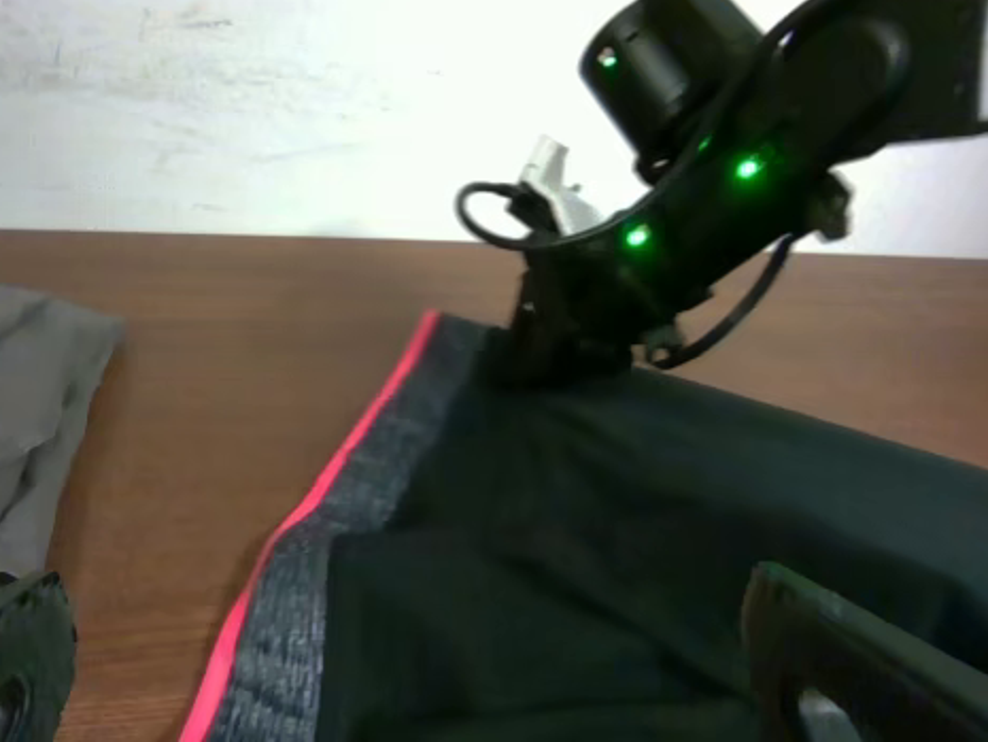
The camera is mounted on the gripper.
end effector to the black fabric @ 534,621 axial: 0.143 m
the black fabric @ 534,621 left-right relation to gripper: right
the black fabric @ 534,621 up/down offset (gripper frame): 0.155 m down
